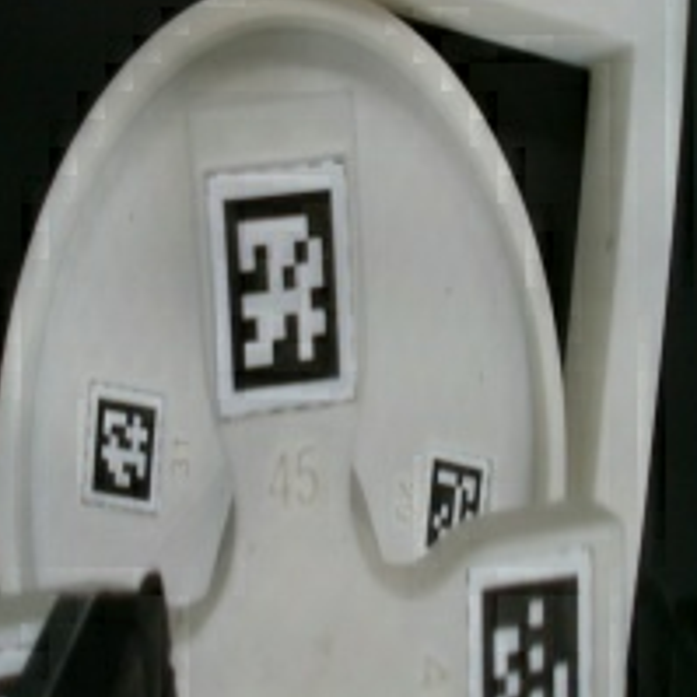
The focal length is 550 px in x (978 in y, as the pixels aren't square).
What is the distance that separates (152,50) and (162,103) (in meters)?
0.013

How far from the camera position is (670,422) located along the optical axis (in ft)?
0.749

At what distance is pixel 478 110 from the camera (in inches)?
7.84

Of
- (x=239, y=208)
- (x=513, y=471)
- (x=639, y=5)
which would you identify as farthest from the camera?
(x=513, y=471)

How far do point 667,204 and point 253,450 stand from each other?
0.163m

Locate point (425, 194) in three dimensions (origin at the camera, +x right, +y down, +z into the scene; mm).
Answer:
(29, -33, 209)

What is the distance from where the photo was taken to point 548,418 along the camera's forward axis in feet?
0.687

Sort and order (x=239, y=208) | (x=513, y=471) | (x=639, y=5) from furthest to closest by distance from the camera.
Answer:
(x=513, y=471) → (x=639, y=5) → (x=239, y=208)

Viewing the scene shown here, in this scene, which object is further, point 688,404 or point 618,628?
point 688,404

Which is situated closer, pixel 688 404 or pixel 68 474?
pixel 68 474

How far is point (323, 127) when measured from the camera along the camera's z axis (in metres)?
0.100

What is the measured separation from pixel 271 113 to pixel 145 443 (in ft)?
0.418

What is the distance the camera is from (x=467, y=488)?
0.218 m

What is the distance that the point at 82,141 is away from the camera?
185 mm

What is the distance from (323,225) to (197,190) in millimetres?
22

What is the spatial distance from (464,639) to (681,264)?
6.79 inches

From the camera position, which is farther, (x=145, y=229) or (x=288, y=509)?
(x=145, y=229)

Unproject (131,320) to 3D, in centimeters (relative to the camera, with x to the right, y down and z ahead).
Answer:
(-7.7, -0.6, 20.0)

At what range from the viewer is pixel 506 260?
8.34 inches

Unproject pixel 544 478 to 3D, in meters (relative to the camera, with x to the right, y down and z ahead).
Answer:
(0.076, 0.028, 0.212)

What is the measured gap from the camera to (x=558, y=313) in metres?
0.221

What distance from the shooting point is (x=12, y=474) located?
0.629 ft

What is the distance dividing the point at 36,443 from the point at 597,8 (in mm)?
212
